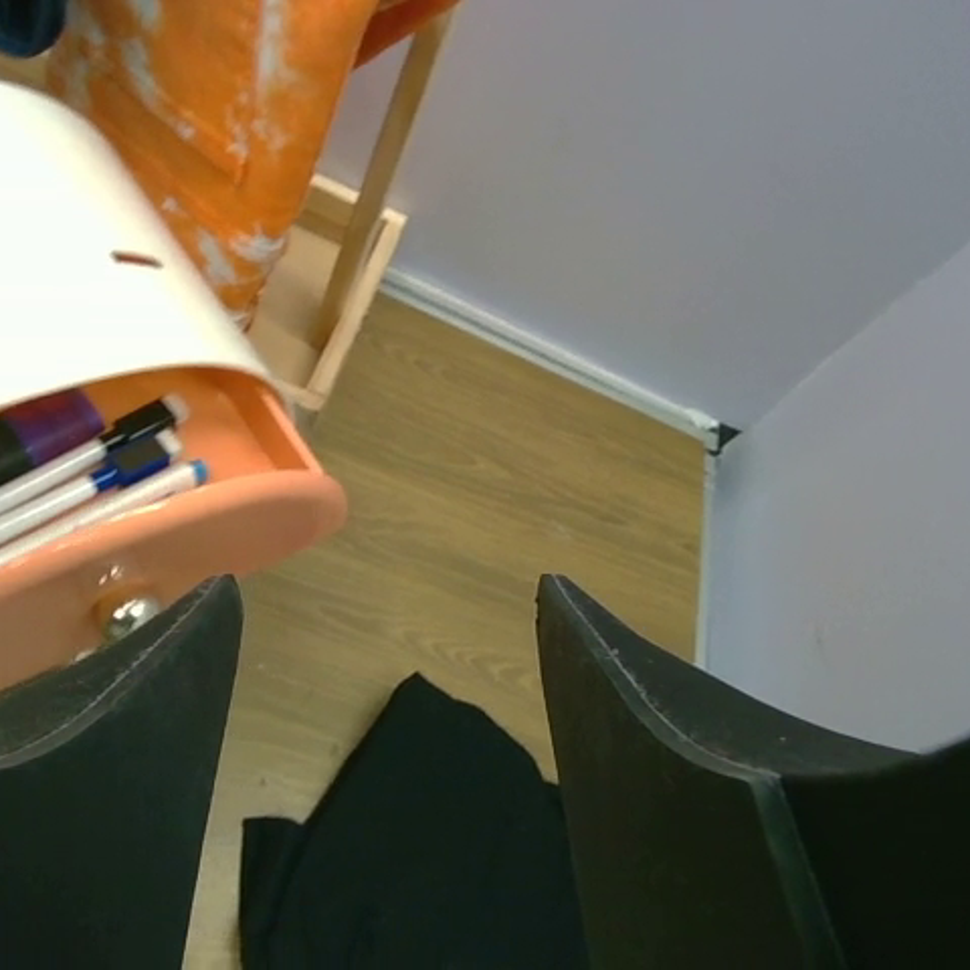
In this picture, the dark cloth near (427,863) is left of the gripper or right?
right

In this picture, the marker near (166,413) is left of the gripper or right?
left

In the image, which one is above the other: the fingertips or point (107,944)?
the fingertips

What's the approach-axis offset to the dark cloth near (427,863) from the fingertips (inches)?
1.7 in

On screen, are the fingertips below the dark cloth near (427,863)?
no

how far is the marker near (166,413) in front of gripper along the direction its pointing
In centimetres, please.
15.8 cm

